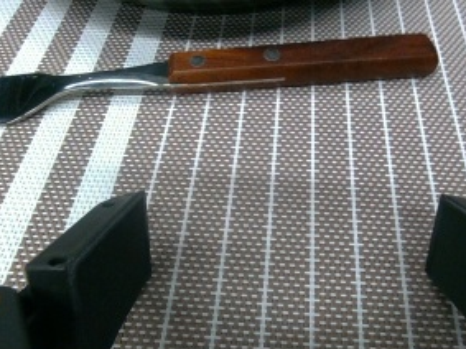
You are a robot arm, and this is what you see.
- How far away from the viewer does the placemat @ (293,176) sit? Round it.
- About 12cm
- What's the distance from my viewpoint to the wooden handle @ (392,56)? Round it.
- About 13cm
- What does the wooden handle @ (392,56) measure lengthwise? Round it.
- About 10cm
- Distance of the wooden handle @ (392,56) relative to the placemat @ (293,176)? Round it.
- About 6cm
